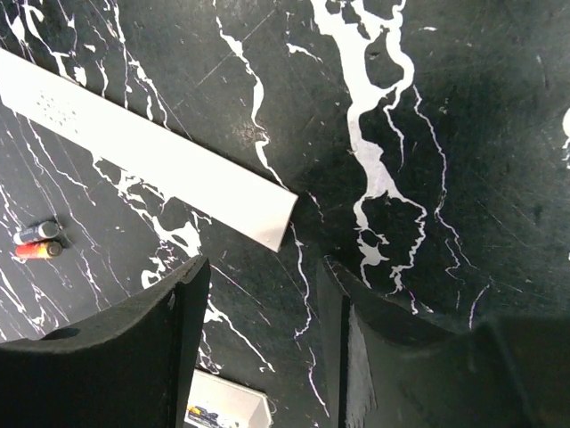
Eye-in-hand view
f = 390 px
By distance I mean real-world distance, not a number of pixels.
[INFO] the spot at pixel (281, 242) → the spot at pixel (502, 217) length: 3.1 in
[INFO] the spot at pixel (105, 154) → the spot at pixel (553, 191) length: 6.8 in
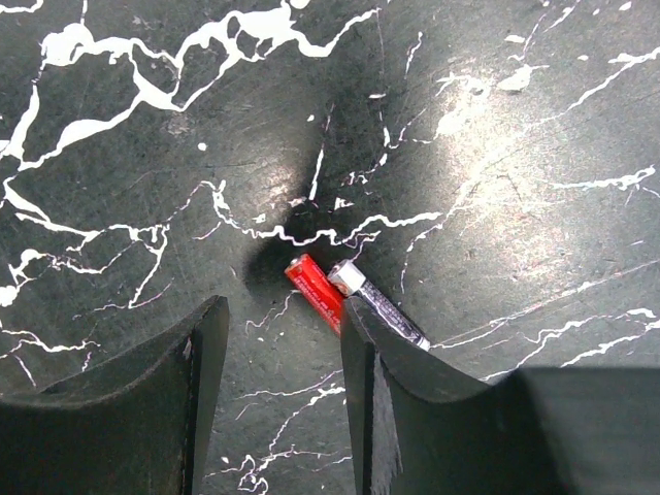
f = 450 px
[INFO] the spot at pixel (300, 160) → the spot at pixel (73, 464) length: 4.5 in
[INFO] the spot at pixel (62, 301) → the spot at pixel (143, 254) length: 1.9 in
